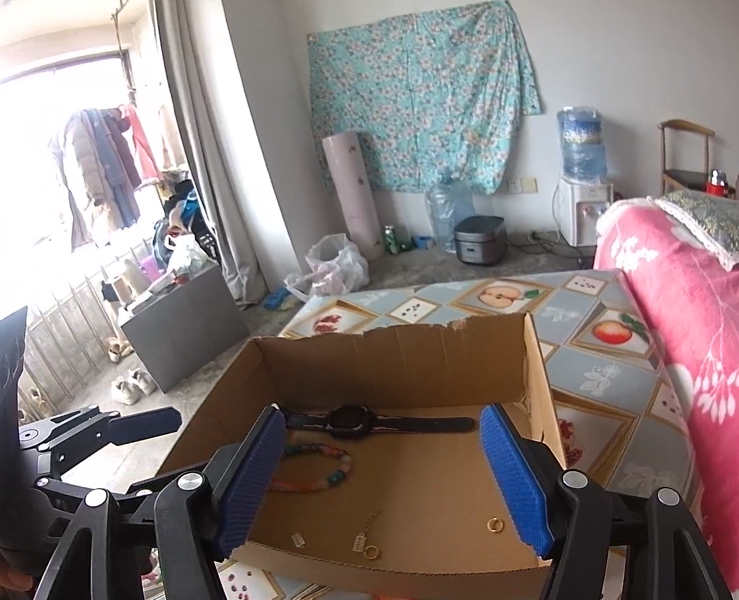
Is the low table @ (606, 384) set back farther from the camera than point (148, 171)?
No
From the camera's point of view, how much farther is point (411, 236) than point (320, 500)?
I'd say 6 feet.
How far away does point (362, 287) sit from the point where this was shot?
Maybe 6 feet.
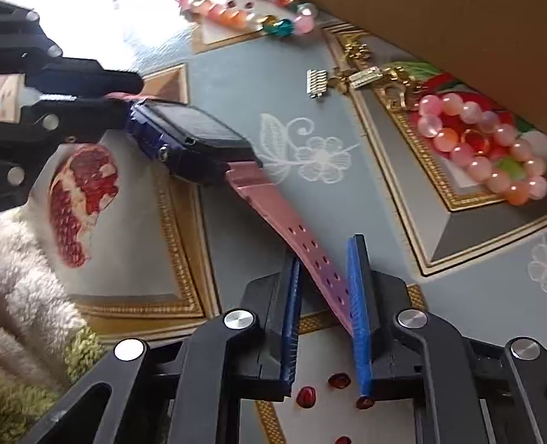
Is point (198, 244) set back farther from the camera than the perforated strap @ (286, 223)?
Yes
